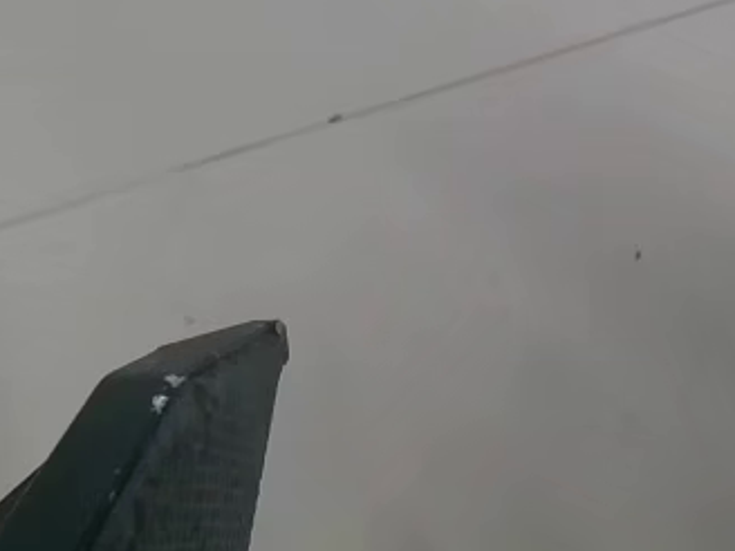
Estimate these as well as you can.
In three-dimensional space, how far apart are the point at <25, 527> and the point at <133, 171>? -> 19.3 cm
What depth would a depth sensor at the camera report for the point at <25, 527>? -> 6.5 cm
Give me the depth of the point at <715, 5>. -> 28.4 cm
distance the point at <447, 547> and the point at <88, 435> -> 10.4 cm
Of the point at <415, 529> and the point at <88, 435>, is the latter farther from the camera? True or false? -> False
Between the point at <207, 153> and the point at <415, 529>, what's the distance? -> 13.0 cm
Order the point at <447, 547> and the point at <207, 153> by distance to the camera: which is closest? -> The point at <447, 547>
